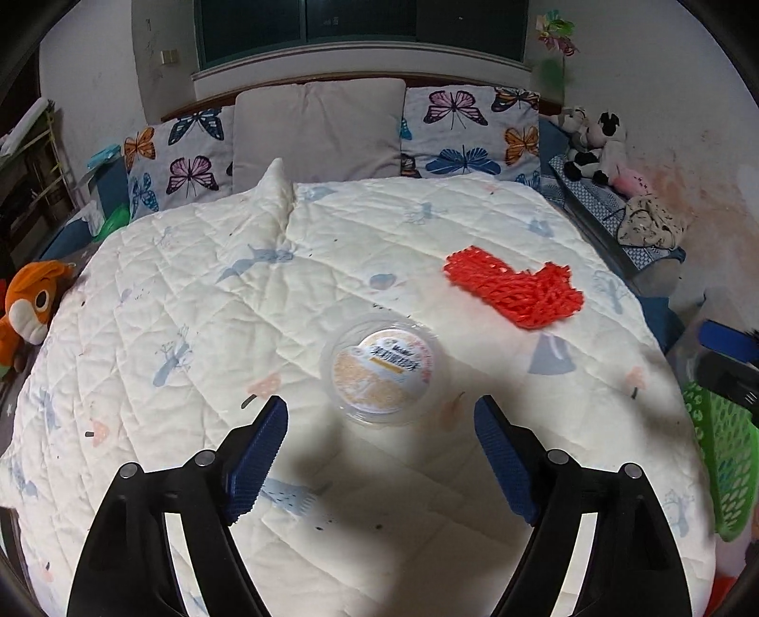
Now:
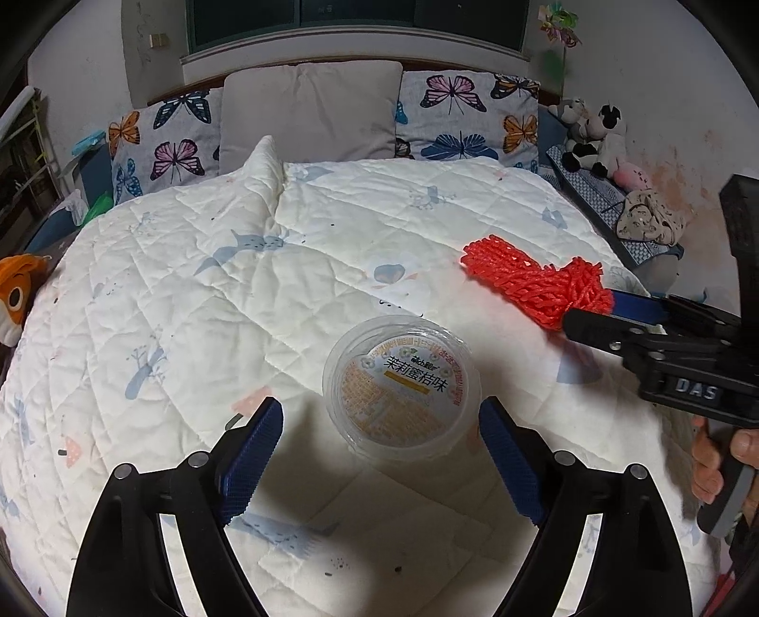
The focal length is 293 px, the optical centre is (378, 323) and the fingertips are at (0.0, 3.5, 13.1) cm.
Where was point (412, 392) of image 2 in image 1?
[391, 373]
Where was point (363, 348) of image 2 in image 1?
[354, 339]
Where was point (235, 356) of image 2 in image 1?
[251, 350]
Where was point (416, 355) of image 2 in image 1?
[397, 345]
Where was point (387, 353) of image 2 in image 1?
[374, 344]
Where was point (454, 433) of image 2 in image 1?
[422, 404]
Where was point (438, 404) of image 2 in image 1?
[410, 381]
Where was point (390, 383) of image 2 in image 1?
[374, 366]
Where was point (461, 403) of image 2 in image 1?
[429, 381]
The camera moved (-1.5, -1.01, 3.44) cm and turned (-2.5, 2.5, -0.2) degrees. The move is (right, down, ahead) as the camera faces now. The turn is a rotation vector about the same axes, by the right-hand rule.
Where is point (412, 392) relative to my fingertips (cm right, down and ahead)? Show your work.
Match in image 1: (391, 373)
Lens distortion: small
With the camera's turn undone = (391, 373) rotated by (2.5, -2.5, 0.2) degrees = (378, 360)
Parallax in x = 378 - 412 = -34 px
Pixels from centre = 378 - 378 = 0 px
Depth = (focal length * move right - pixels from centre * move ahead) / parallax = (293 * (-1.5) - 0 * 3.44) / (-34) = (-439.5 - 0) / (-34) = -439.5 / (-34) = 12.9 cm
Right of the camera = (x - centre x) * depth / focal length = (412 - 378) * 12.9 / 293 = 1.5 cm
Down from the camera = (y - centre y) * depth / focal length = (392 - 323) * 12.9 / 293 = 3.0 cm
Offset = (right, down, depth) - fingertips = (1.5, 3.0, 12.9) - (0.0, 3.5, 13.1) = (1.5, -0.5, -0.2) cm
If I closed now, would that point be between the fingertips? yes
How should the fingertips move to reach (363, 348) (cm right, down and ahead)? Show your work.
Match in image 1: (354, 339)
Lens distortion: small
With the camera's turn undone = (354, 339) rotated by (2.5, -2.5, 0.2) degrees = (341, 326)
Parallax in x = 341 - 363 = -22 px
Pixels from centre = 341 - 378 = -37 px
Depth = (focal length * move right - pixels from centre * move ahead) / parallax = (293 * (-1.5) - (-37) * 3.44) / (-22) = (-439.5 - (-127.28)) / (-22) = -312.22 / (-22) = 14.2 cm
Right of the camera = (x - centre x) * depth / focal length = (363 - 378) * 14.2 / 293 = -0.7 cm
Down from the camera = (y - centre y) * depth / focal length = (348 - 323) * 14.2 / 293 = 1.2 cm
Offset = (right, down, depth) - fingertips = (-0.7, 1.2, 14.2) - (0.0, 3.5, 13.1) = (-0.7, -2.3, 1.1) cm
If I closed now, would that point be between the fingertips? no
